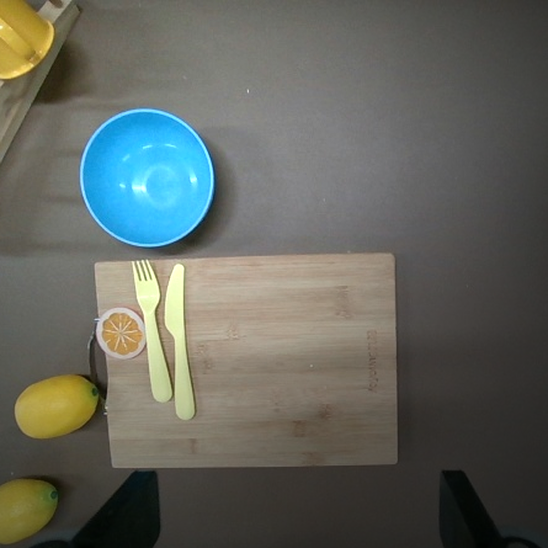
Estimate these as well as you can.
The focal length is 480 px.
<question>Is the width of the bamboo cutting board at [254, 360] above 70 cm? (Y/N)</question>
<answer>N</answer>
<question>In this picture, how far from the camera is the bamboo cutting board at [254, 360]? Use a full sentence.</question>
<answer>Looking through the camera, the bamboo cutting board at [254, 360] is about 53.2 cm away.</answer>
